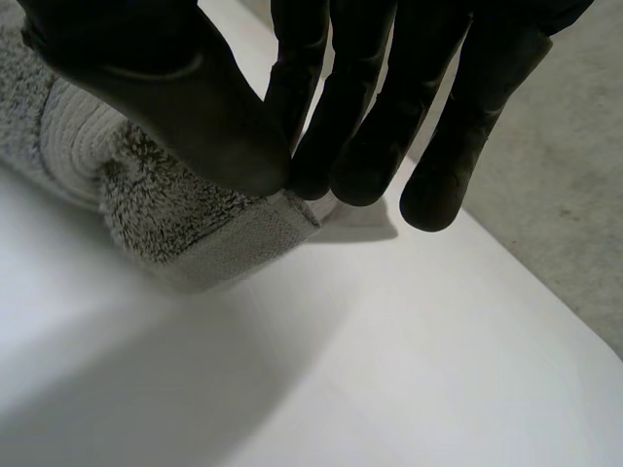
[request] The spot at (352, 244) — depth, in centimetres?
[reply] 34.8cm
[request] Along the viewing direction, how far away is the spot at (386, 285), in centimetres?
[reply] 33.6cm
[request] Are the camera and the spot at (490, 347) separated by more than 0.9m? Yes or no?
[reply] No
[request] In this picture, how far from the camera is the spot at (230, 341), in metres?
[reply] 0.208m
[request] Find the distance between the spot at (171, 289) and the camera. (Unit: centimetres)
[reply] 20.5cm
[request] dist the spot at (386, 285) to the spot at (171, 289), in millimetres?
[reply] 194mm
